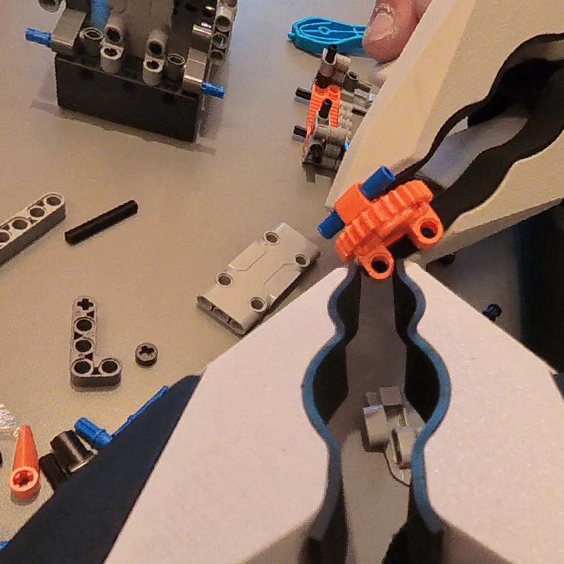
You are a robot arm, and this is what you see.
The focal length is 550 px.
How much further from the lens than the point at (x=408, y=120) is the point at (x=72, y=168)? A rough figure will do.

About 11 centimetres.

Depth of the point at (x=487, y=457) from the viewer? A rough figure will do.

It's roughly 7 centimetres from the lens.

Give the depth of the point at (x=234, y=218) relative to the camera. A rough figure will do.

It's roughly 26 centimetres from the lens.

For this image, determine the depth of the point at (x=446, y=162). A rough figure will do.

Somewhere near 19 centimetres.

